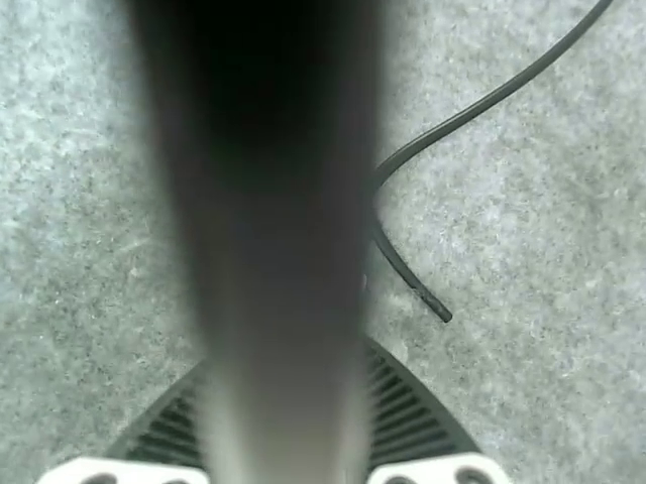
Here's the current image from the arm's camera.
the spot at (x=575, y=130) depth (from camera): 14.3 centimetres
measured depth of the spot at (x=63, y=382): 15.0 centimetres
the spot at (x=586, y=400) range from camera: 15.7 centimetres
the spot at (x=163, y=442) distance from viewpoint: 8.0 centimetres
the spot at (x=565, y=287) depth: 15.0 centimetres
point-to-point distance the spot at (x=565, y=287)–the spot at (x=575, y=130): 5.1 centimetres
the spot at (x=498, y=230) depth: 14.5 centimetres
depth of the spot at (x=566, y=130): 14.3 centimetres
